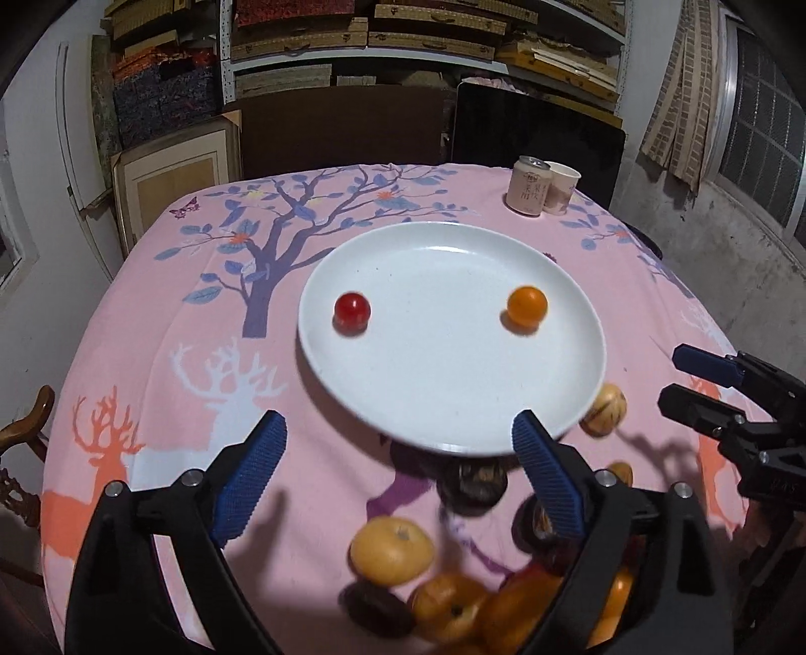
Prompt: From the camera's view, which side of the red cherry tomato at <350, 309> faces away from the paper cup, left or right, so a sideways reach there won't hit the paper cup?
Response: Left

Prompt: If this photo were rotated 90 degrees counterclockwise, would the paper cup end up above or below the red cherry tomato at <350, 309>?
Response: Above

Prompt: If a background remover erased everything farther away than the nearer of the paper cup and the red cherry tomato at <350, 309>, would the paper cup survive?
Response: No

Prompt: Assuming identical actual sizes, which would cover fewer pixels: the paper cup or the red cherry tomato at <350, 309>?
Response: The paper cup

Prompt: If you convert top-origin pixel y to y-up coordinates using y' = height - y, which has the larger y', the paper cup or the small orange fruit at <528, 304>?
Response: The paper cup

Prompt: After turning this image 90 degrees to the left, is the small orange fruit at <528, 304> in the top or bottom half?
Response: Top

